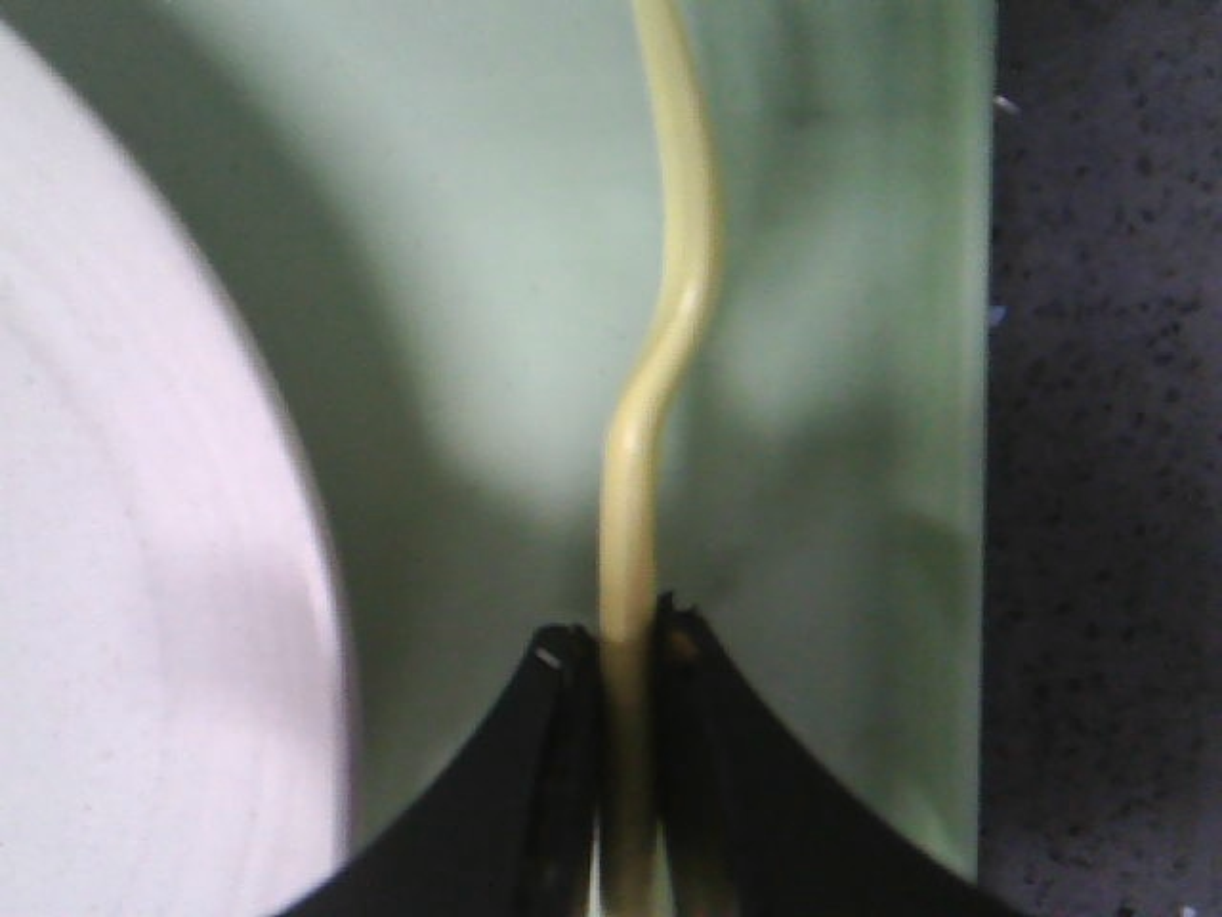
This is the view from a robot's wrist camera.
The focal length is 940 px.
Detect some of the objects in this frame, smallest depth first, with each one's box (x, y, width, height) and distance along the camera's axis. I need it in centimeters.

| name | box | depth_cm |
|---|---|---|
| light green tray | [0, 0, 993, 873] | 12.9 |
| white plate | [0, 25, 349, 892] | 13.6 |

